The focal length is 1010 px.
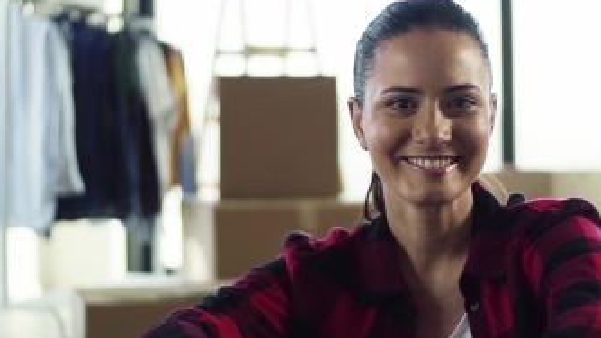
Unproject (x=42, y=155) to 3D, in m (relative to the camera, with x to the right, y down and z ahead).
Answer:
(-0.93, -0.05, 3.70)

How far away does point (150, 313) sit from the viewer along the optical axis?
8.08 feet

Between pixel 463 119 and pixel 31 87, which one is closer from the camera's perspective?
pixel 463 119

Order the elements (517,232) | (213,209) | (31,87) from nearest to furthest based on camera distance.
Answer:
1. (517,232)
2. (213,209)
3. (31,87)

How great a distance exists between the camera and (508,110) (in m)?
4.86

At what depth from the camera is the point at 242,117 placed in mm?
3054

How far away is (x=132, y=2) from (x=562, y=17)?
2216mm

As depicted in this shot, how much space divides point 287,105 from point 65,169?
3.57 feet

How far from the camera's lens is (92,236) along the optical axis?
17.0 feet

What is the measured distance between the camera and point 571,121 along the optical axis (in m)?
4.83

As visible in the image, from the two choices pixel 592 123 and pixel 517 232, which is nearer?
pixel 517 232

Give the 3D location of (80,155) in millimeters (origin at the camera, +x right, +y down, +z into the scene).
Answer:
(-825, -50, 3850)

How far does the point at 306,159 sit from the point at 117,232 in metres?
2.49

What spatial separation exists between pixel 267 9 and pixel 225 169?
6.92ft

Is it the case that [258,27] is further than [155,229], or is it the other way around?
[258,27]

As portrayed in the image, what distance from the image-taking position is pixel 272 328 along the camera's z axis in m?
1.19

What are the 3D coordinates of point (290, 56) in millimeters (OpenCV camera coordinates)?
(-44, -520, 4712)

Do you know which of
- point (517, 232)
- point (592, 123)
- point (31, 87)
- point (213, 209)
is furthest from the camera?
point (592, 123)

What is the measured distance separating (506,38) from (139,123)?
1.87 meters

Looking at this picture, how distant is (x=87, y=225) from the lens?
17.0 feet

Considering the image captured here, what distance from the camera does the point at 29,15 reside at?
381cm

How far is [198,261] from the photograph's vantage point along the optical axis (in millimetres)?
3206

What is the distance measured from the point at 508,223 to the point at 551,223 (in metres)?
0.07
